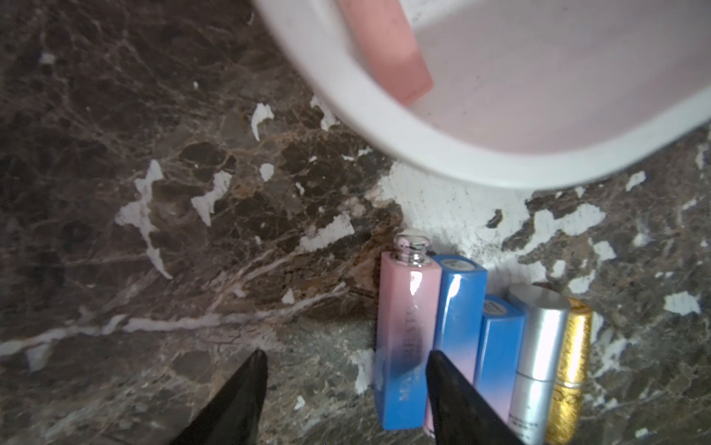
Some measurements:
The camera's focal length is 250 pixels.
<question>Check: the point at column 251, row 187 nearer than 9 inches to camera?</question>
<answer>yes</answer>
<question>Please compare the point at column 71, row 261 and the point at column 607, row 194 and say which is nearer to the camera.</question>
<answer>Should be the point at column 71, row 261.</answer>
<question>What depth would a depth sensor at the camera report for the point at column 409, row 424?</question>
<answer>Estimated at 4.2 inches.</answer>
<question>How far into the scene is the point at column 472, row 213, counting from the camera?</question>
<answer>4.5 inches from the camera.</answer>
<question>How far is the point at column 287, row 278 from where the picture was taken?</question>
<answer>I'd estimate 4.3 inches.</answer>
